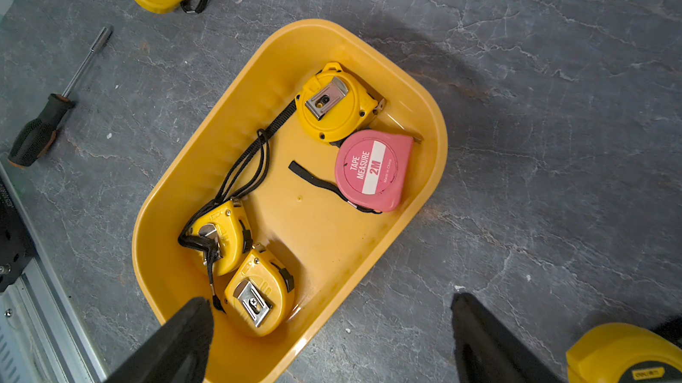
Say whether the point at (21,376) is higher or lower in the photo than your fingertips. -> Lower.
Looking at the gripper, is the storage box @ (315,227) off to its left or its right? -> Left.
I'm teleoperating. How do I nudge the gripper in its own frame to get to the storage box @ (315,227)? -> 1.3 cm left, 8.1 cm down, 14.1 cm forward.
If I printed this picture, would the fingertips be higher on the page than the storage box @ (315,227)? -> No.
